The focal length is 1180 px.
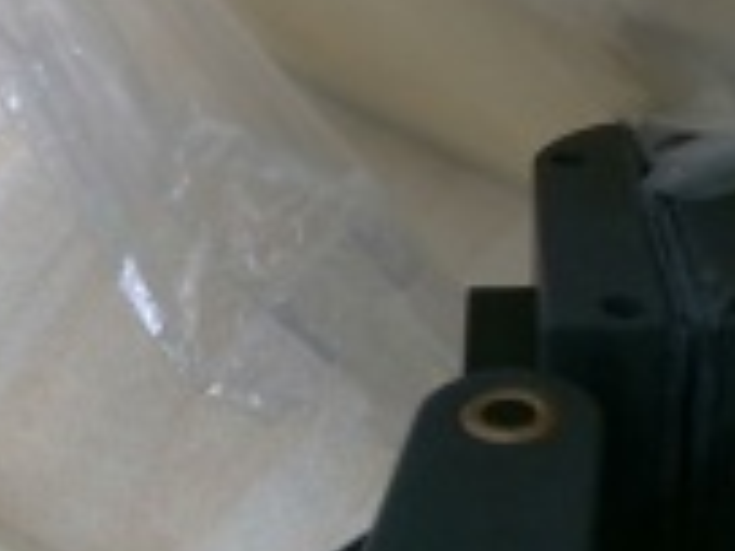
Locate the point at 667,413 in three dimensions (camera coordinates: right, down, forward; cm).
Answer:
(2.1, 0.9, 8.0)

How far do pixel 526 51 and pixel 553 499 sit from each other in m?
0.072

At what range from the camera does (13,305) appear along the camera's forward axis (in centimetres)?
14.8

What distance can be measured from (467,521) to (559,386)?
0.045 ft

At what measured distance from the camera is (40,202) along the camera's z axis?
0.484 ft

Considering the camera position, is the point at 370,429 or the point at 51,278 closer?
the point at 370,429

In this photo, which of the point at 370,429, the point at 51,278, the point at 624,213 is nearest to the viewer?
the point at 624,213

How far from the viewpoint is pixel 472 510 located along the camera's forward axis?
0.065 metres

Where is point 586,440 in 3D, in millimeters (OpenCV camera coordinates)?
(13, 10, 69)

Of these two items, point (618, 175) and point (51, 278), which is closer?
point (618, 175)

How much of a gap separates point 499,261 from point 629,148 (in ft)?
0.082

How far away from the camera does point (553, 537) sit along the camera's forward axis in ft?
0.204

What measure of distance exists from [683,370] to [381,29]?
0.068 m

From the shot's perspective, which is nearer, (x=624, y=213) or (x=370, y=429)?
(x=624, y=213)

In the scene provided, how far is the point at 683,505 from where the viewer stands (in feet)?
0.267

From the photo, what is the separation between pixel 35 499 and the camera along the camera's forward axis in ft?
0.449

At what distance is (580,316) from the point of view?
0.260 feet

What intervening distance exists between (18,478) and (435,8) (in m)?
0.069

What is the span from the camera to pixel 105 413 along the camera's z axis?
13.9 cm

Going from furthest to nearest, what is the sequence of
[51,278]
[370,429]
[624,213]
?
[51,278] → [370,429] → [624,213]

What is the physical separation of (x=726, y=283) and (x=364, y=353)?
0.148 feet

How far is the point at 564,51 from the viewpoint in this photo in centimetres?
12.4

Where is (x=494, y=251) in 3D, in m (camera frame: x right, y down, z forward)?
(0.014, -0.003, 0.126)
